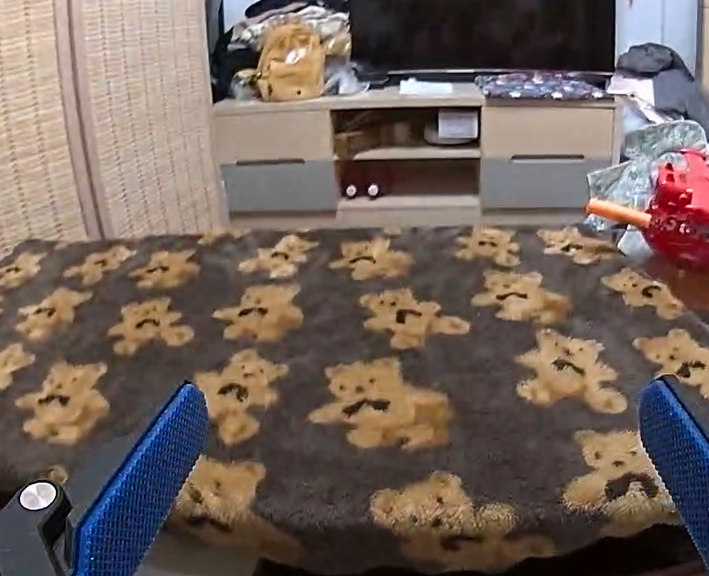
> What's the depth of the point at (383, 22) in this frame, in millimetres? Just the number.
1897
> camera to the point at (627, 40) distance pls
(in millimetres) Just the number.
1899
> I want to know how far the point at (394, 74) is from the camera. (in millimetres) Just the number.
1962
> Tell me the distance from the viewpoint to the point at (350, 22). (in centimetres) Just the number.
191.2
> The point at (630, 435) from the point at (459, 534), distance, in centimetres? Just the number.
16.2
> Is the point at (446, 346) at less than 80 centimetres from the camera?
yes
